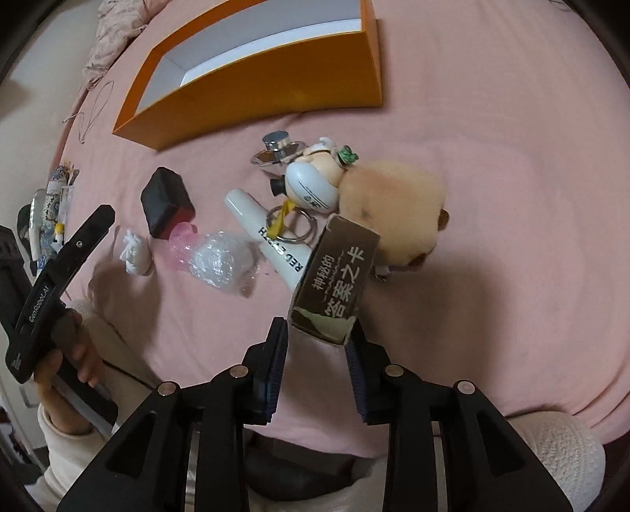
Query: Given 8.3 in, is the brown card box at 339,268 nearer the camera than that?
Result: Yes
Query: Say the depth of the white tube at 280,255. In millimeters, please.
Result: ~137 mm
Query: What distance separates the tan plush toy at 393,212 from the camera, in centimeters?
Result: ~10.2 cm
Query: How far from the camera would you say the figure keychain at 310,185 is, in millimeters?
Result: ~117 mm
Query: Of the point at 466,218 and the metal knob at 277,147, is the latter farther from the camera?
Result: Yes
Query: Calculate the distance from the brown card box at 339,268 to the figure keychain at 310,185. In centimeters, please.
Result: ~5.0 cm
